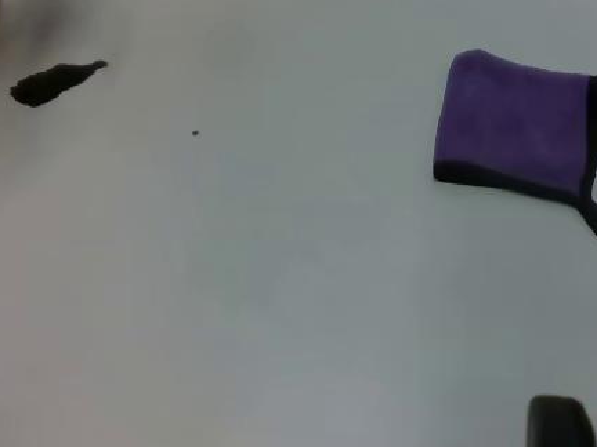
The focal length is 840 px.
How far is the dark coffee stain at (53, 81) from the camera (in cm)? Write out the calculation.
Actual size ~ 5.7 cm
Edge pixels: (17, 100), (90, 64)
Size in the image = sqrt((90 - 17)**2 + (100 - 64)**2) = 81 px
Depth = focal length * actual size / size in the image = 840 * 5.7 / 81 = 59.1 cm
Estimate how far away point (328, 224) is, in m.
0.554
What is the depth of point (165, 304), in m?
0.517
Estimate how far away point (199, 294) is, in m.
0.522
